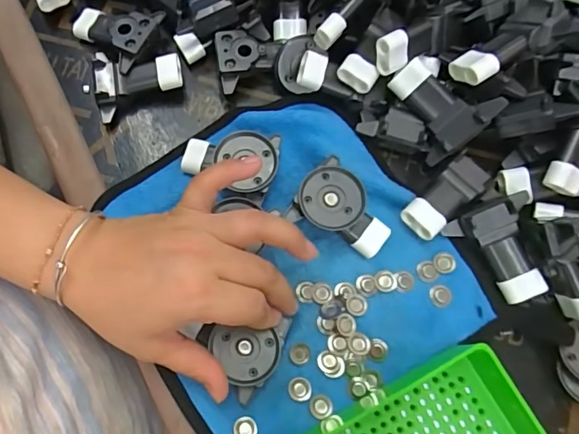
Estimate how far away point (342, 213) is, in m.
0.30
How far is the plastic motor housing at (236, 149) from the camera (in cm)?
32.0
